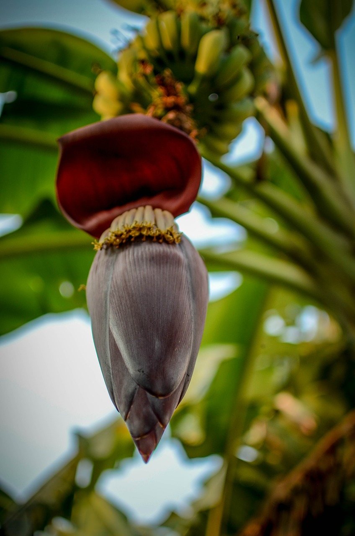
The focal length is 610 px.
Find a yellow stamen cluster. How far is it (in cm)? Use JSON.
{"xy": [140, 228], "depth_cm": 50.3}
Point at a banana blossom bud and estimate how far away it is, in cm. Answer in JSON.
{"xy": [137, 261], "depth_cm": 48.3}
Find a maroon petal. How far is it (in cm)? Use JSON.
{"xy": [125, 170], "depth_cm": 53.5}
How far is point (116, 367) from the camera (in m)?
0.47
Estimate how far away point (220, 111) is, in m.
0.73
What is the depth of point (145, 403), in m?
0.45
